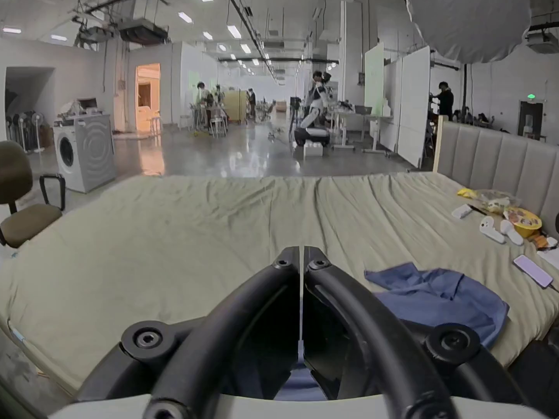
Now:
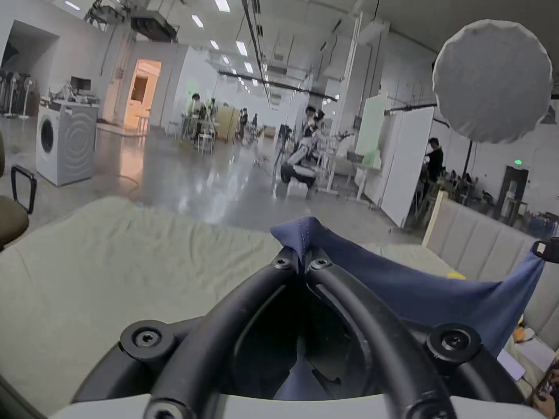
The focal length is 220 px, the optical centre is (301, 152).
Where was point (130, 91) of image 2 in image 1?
[136, 99]
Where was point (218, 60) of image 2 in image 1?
[214, 50]
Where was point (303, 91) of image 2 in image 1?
[305, 60]
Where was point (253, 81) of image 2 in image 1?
[254, 61]
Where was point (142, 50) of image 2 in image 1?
[138, 57]
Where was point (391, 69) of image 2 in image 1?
[387, 22]
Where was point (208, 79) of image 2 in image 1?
[209, 69]
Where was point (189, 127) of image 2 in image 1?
[200, 118]
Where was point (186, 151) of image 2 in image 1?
[202, 139]
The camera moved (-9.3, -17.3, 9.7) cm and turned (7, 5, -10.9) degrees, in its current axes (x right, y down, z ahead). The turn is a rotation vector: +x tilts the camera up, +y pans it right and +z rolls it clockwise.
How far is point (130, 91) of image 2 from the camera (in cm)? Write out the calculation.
In image 1: (136, 99)
Lens distortion: too large to triangulate
Depth ~ 544.2 cm
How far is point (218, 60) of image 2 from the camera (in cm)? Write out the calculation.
In image 1: (214, 50)
Lens distortion: too large to triangulate
Depth ~ 690.9 cm
